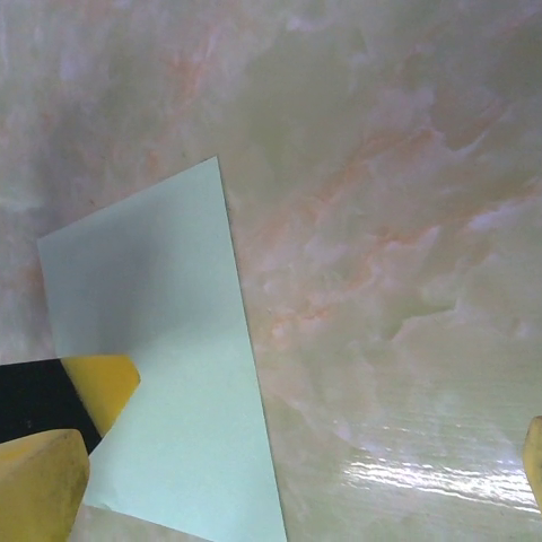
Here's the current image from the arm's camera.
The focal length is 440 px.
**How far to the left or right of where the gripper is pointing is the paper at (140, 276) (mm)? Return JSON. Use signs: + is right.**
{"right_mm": -92}

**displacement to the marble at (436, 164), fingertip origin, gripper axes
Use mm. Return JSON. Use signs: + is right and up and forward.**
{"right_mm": 46, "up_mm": 43, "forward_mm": 82}

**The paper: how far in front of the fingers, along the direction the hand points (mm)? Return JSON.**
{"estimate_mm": 161}

